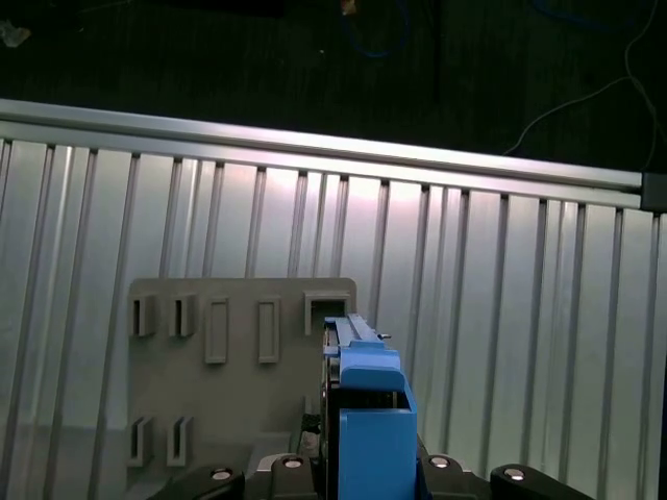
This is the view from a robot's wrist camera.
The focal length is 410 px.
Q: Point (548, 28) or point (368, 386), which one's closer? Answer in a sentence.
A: Between point (368, 386) and point (548, 28), the one more in the foreground is point (368, 386).
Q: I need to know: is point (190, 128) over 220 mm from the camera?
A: Yes
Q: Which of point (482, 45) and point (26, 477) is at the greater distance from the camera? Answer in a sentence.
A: Comparing point (26, 477) and point (482, 45), the more distant object is point (482, 45).
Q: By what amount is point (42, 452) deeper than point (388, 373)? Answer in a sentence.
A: Depth-wise, point (42, 452) exceeds point (388, 373) by 259 mm.
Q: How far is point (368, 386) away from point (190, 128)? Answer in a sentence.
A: The vector from point (368, 386) to point (190, 128) has a length of 350 mm.
